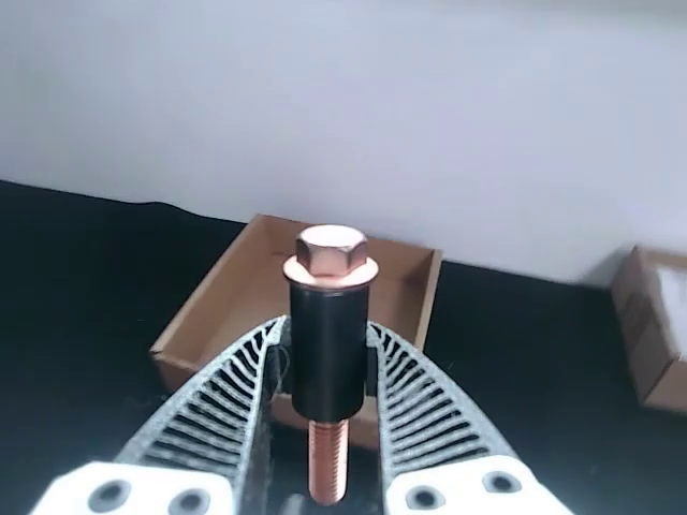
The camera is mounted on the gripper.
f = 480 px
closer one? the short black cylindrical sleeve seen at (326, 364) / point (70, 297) Looks like the short black cylindrical sleeve seen at (326, 364).
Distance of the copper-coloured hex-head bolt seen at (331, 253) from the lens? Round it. It's about 11cm away.
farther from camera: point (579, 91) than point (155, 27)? No
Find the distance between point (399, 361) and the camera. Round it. 11cm.
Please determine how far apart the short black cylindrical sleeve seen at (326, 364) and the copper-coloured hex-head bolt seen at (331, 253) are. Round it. It's about 3cm.
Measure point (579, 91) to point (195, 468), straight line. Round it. Estimated: 32cm.
